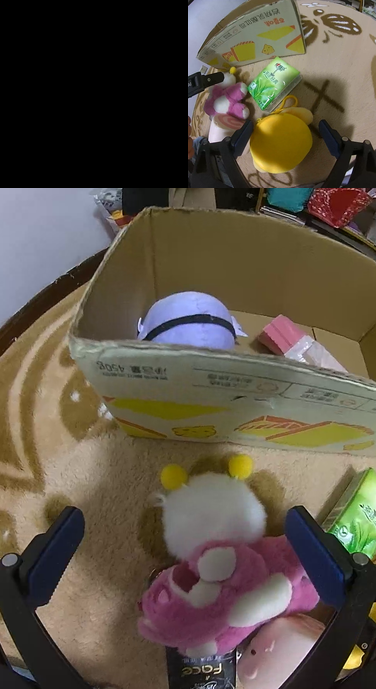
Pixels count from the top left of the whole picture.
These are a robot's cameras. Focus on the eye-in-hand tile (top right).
Input: What's the grasp width for the green tissue pack at column 273, row 82 (centimetres)? Answer in JSON.
Output: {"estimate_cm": 7}
Input: The round yellow plush at column 280, row 146 and the bear at column 227, row 98: which one is nearer to the camera? Answer in JSON.
Output: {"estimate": "round yellow plush"}
Input: What is the distance between the camera and the pink roll-shaped plush at column 227, row 124 (centimetres)? Answer in JSON.
Output: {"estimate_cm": 10}
